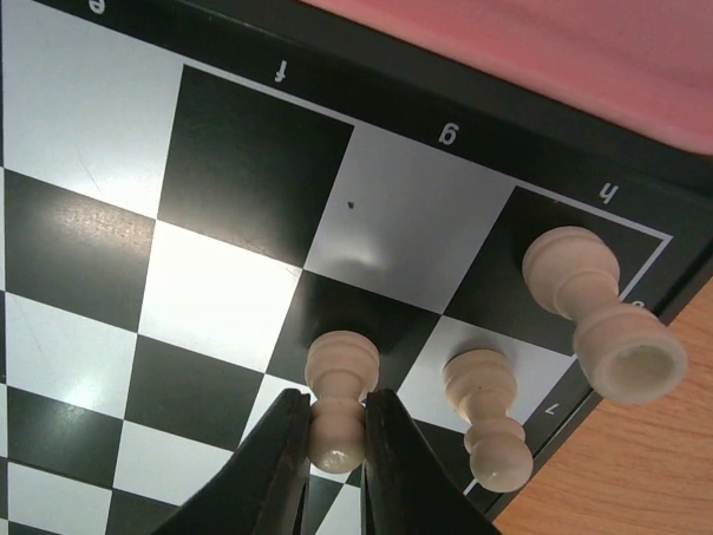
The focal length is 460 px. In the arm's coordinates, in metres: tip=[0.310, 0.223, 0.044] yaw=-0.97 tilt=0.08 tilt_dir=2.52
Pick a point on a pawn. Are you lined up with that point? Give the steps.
Pawn: pixel (341, 372)
Going straight down, the gripper lands at: (341, 414)
Offset right in the image ≈ 0.000 m
Offset up in the image ≈ 0.009 m
Image right, in the arm's axes = (cos(yaw), sin(yaw)) = (cos(-0.97), sin(-0.97)) = (0.565, -0.825)
Image up, in the arm's axes = (-sin(yaw), cos(yaw)) = (0.825, 0.565)
Move = offset right × image right + offset up × image up = 0.000 × (0.565, -0.825) + 0.009 × (0.825, 0.565) = (0.007, 0.005) m
Goal = tip + move = (0.310, 0.223) + (0.007, 0.005) = (0.317, 0.228) m
Distance to move = √(0.007² + 0.005²) = 0.009 m
Lined up (within 0.02 m)? 0.009 < 0.02, so yes
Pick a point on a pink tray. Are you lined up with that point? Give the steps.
Pink tray: pixel (612, 41)
Going straight down, the gripper lands at: (341, 414)
Offset right in the image ≈ 0.047 m
Offset up in the image ≈ 0.069 m
Image right, in the arm's axes = (cos(yaw), sin(yaw)) = (cos(-0.97), sin(-0.97)) = (0.565, -0.825)
Image up, in the arm's axes = (-sin(yaw), cos(yaw)) = (0.825, 0.565)
Move = offset right × image right + offset up × image up = 0.047 × (0.565, -0.825) + 0.069 × (0.825, 0.565) = (0.083, 0.000) m
Goal = tip + move = (0.310, 0.223) + (0.083, 0.000) = (0.393, 0.223) m
Distance to move = √(0.083² + 0.000²) = 0.083 m
Lined up (within 0.02 m)? 0.083 ≥ 0.02, so no
